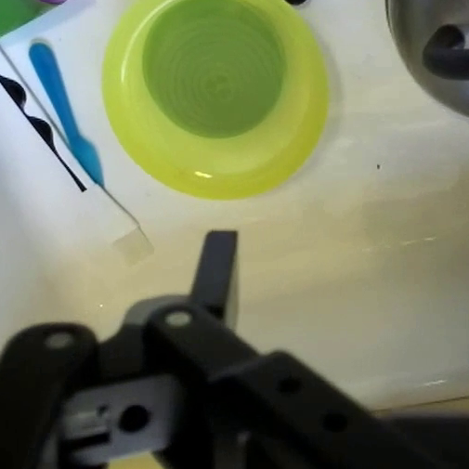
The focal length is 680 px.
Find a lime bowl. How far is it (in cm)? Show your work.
Position in the image: (213, 60)
Endpoints: (112, 35), (318, 138)
Span in the image = √((318 − 112)² + (138 − 35)²) = 230 px
Physical span ≈ 18.5 cm
Depth = focal length × physical span ÷ span in the image = 680 × 18.5 ÷ 230 = 54.7 cm
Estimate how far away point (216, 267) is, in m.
0.140
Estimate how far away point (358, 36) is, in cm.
58.2
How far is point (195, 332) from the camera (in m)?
0.114
